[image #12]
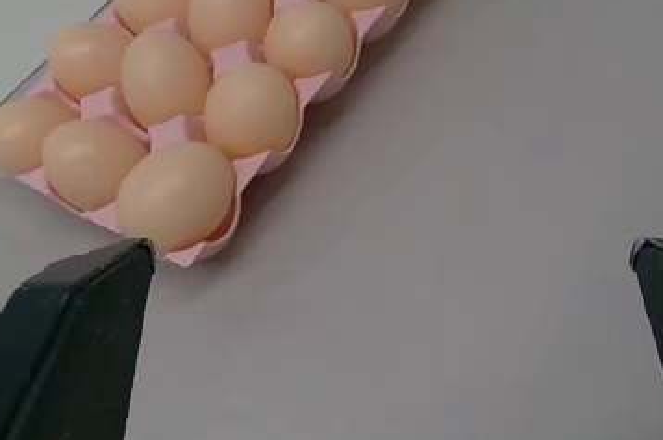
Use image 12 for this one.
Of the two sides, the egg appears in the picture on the left.
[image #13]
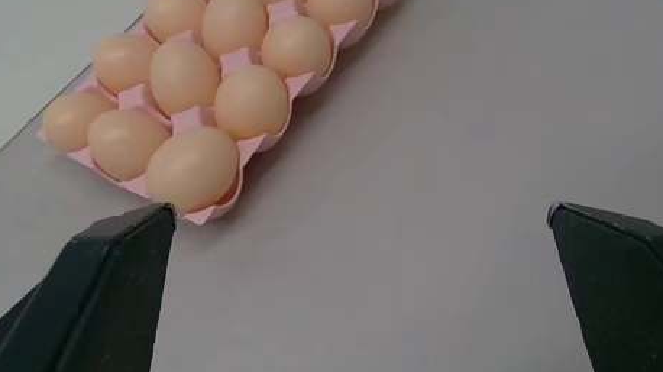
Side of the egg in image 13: left.
